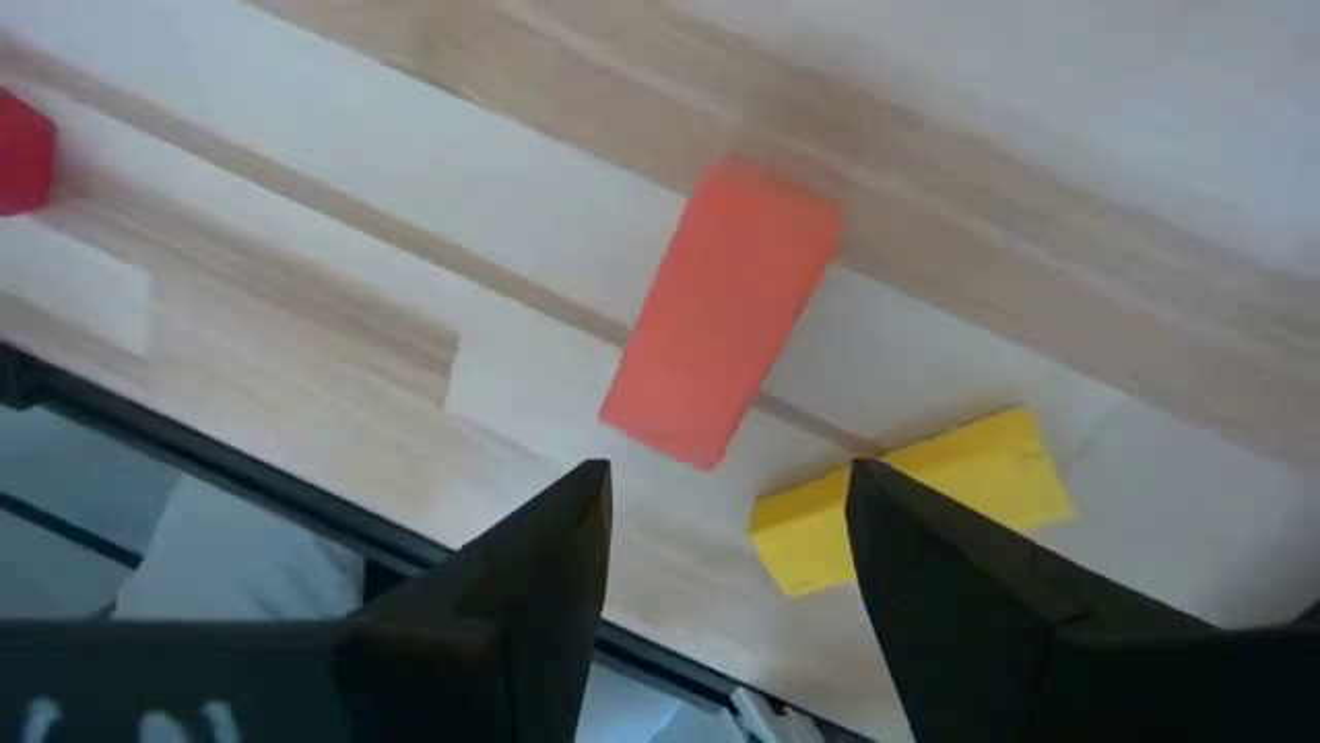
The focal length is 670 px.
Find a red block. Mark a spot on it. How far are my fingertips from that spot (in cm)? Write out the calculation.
Where the fingertips would meet: at (731, 492), depth ≈ 10.9 cm
Red block: at (25, 126), depth ≈ 16.8 cm
Ahead = object depth - fingertip depth = 16.8 - 10.9 = 5.9 cm
Right of the fingertips ≈ -17.4 cm
Down from the fingertips ≈ -8.2 cm
Total distance = √(ahead² + right² + down²) = √(5.9² + (-17.4)² + (-8.2)²) = 20.1 cm
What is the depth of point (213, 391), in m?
0.208
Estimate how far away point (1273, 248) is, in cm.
14.1
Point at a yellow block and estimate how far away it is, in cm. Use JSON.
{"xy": [982, 463], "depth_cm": 16.4}
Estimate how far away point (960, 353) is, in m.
0.164
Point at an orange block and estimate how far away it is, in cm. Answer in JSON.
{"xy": [757, 234], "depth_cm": 12.8}
